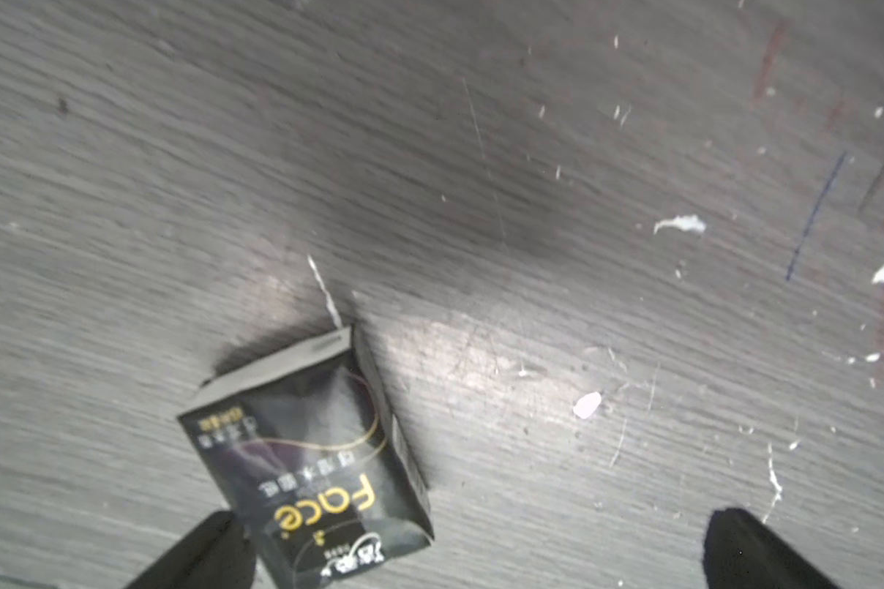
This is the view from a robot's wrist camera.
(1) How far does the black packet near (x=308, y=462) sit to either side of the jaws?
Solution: 40 millimeters left
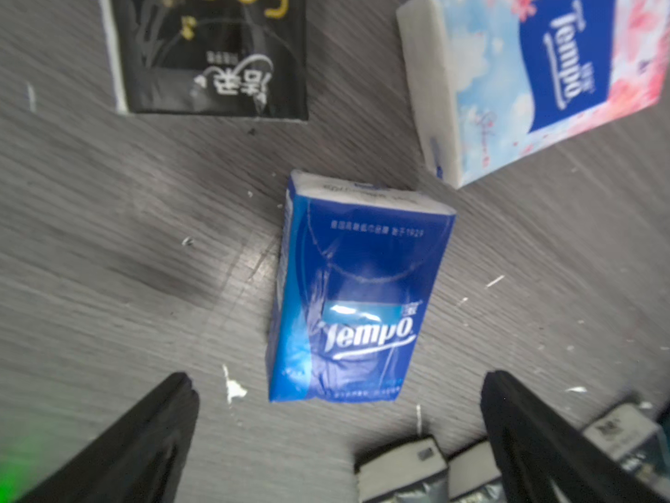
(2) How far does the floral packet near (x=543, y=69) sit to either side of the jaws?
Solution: 58 millimeters right
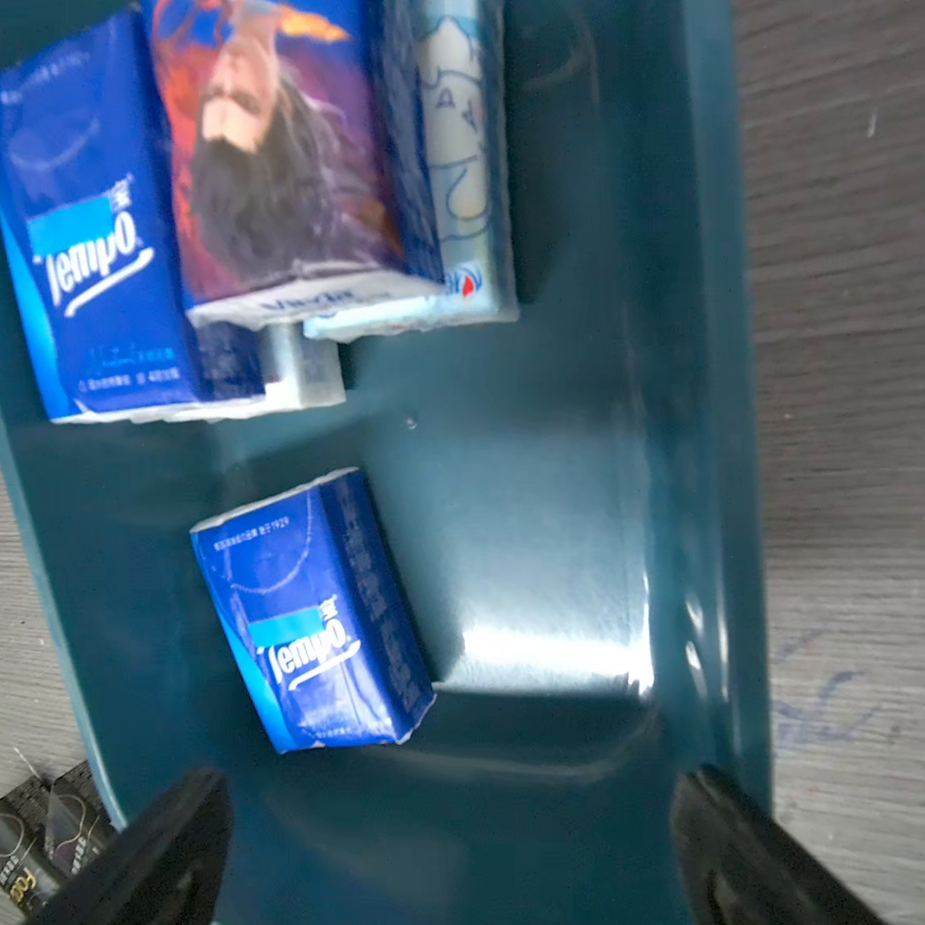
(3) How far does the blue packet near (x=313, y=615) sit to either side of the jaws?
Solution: 44 millimeters left
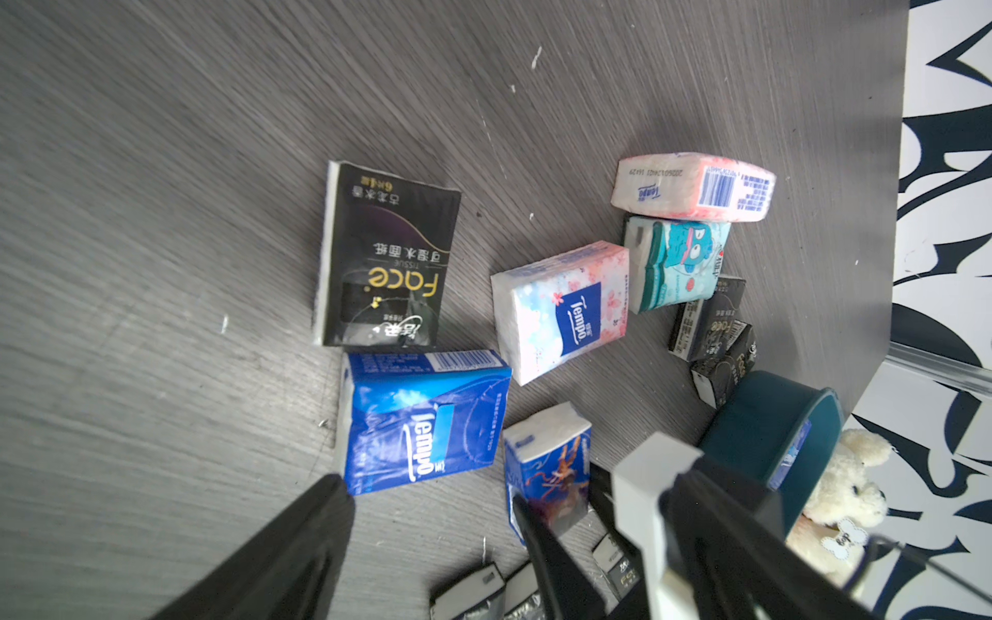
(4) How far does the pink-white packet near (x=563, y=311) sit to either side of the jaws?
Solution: 30 millimeters right
